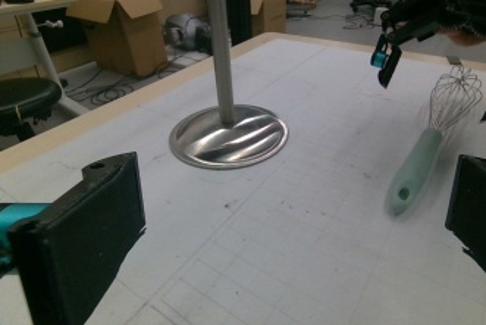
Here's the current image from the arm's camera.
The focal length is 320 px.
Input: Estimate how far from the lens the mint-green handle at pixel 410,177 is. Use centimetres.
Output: 29.1 cm
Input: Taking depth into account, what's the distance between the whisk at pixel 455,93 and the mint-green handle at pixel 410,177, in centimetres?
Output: 27.2 cm
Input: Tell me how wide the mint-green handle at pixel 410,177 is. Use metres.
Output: 0.025 m
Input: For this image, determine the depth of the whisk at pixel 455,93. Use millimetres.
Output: 482 mm
